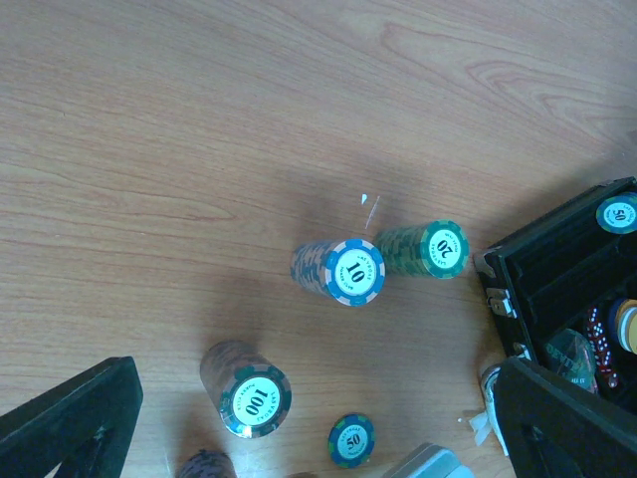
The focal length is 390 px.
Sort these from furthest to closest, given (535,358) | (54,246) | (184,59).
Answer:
(535,358), (184,59), (54,246)

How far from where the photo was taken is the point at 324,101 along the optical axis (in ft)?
0.986

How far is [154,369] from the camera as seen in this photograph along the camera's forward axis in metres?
0.251

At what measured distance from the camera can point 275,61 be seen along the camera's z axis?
0.286 meters

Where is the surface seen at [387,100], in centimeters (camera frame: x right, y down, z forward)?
(6.0, -11.7, 32.2)

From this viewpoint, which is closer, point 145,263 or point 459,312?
point 145,263

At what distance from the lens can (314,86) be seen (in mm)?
298

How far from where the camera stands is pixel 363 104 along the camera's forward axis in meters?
0.314

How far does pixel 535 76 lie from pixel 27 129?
43.6 cm

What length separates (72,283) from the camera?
0.770ft

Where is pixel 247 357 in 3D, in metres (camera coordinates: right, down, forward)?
(-0.039, 0.067, 0.224)

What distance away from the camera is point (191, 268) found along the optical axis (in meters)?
0.261

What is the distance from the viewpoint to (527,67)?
38.4 centimetres

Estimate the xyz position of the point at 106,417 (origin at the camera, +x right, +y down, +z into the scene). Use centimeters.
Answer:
(-4.4, 3.7, 8.2)

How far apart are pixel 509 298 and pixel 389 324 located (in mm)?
105

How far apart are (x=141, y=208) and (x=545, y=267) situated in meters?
0.338

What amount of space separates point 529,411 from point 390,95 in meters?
0.290

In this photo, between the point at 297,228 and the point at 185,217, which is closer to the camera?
the point at 185,217

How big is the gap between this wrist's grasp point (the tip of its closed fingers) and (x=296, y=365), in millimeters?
201

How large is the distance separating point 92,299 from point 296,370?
14.6 centimetres

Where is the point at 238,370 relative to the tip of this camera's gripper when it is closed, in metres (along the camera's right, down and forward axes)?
(-0.041, 0.034, 0.110)

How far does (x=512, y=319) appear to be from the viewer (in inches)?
13.20

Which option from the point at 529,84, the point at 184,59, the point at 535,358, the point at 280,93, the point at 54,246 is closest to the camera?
the point at 54,246

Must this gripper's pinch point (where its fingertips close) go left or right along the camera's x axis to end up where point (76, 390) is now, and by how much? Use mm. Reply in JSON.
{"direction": "left", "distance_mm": 46}

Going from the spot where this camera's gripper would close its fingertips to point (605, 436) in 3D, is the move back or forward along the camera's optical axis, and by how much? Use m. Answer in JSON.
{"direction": "back", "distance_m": 0.035}

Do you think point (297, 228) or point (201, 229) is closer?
point (201, 229)

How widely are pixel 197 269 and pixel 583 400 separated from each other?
0.232 m
